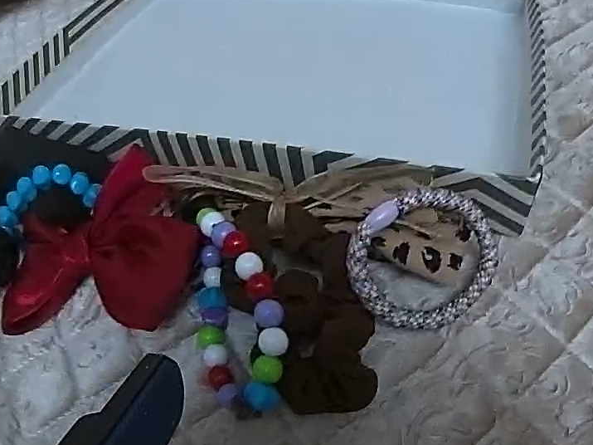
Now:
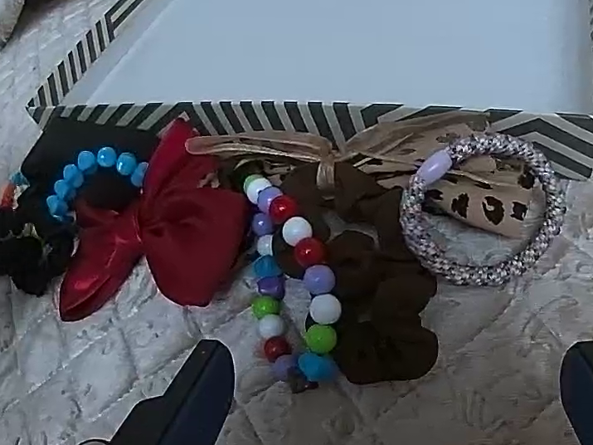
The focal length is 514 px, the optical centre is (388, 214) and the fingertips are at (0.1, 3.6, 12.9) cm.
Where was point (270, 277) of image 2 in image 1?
[215, 307]
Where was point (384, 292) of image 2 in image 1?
[329, 329]
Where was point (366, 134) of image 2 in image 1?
[317, 180]
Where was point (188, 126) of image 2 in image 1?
[143, 153]
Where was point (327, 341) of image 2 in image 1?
[273, 372]
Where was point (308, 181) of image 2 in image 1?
[260, 219]
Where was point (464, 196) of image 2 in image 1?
[405, 244]
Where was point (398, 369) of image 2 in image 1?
[340, 402]
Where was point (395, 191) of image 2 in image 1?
[341, 235]
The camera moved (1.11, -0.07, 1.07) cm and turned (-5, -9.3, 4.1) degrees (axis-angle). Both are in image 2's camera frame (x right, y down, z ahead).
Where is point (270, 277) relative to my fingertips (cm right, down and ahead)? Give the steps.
Match in image 1: (215, 307)
Lens distortion: too large to triangulate
Depth ≈ 18.8 cm
Right of the camera = (x - centre x) * depth / focal length = (270 - 388) * 18.8 / 514 = -4.3 cm
Down from the camera = (y - centre y) * depth / focal length = (277 - 214) * 18.8 / 514 = 2.3 cm
From the fingertips = (right, down, depth) - fingertips = (-4.3, 2.3, 18.8) - (0.1, 3.6, 12.9) = (-4.4, -1.3, 5.9) cm
Between the fingers? no
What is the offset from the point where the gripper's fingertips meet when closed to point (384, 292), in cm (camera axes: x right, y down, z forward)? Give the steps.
Match in image 1: (329, 329)
Lens distortion: small
Corrected for the turn = (329, 329) rotated by (5, 9.3, -4.1) degrees = (420, 283)
Parallax in x = 420 - 384 = 36 px
Pixels from centre = 420 - 388 = 32 px
Depth = (focal length * move right - pixels from centre * move ahead) / parallax = (514 * 1.11 - 32 * 1.07) / 36 = (570.54 - 34.24) / 36 = 536.3 / 36 = 14.9 cm
Right of the camera = (x - centre x) * depth / focal length = (384 - 388) * 14.9 / 514 = -0.1 cm
Down from the camera = (y - centre y) * depth / focal length = (292 - 214) * 14.9 / 514 = 2.3 cm
From the fingertips = (right, down, depth) - fingertips = (-0.1, 2.3, 14.9) - (0.1, 3.6, 12.9) = (-0.2, -1.3, 2.0) cm
Between the fingers? no
